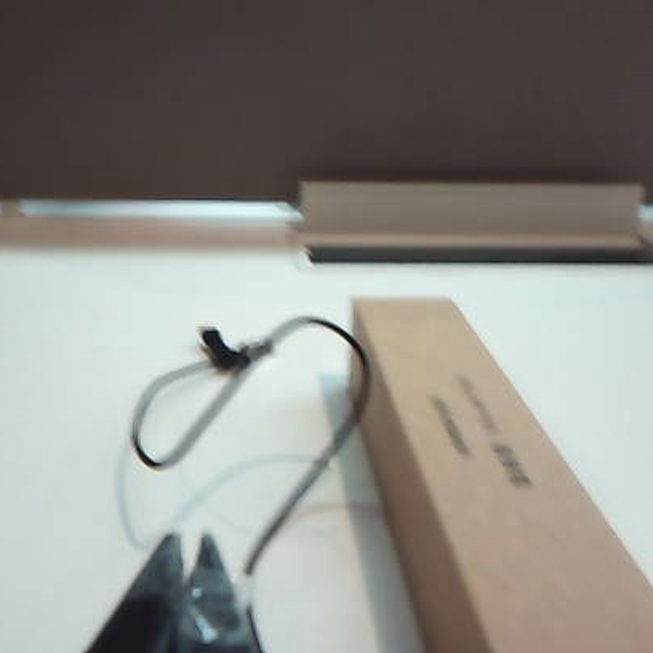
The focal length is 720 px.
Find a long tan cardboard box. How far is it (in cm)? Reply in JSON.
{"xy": [514, 564], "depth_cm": 25.9}
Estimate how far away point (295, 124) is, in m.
0.777
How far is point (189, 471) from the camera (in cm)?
40.7
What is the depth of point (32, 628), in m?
0.308
